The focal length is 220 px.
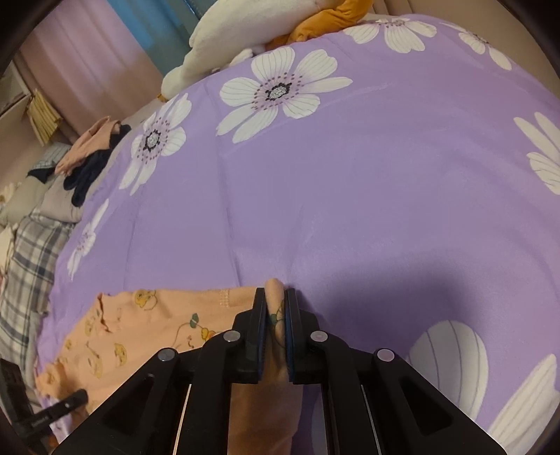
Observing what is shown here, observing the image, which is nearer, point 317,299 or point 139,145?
point 317,299

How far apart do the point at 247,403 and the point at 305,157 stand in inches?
7.12

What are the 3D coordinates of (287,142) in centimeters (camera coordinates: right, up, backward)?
(0.8, 9.9, -20.2)

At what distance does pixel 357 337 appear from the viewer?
91mm

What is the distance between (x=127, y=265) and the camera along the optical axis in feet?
0.711

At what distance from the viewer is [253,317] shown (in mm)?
91

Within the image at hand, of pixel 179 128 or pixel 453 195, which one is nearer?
pixel 453 195

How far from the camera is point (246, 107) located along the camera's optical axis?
1.022 ft

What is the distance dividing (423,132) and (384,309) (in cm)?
15.1

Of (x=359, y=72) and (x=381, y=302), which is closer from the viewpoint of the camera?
(x=381, y=302)

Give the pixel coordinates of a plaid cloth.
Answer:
(25, 263)

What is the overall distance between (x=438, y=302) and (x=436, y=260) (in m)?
0.023

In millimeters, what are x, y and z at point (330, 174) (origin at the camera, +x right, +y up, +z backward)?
(38, 49, -154)

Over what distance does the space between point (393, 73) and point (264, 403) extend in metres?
0.382

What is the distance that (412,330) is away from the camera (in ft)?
0.266

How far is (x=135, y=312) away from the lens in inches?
5.64

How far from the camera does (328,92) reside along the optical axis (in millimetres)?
239

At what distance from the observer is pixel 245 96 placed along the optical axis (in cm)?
32.2
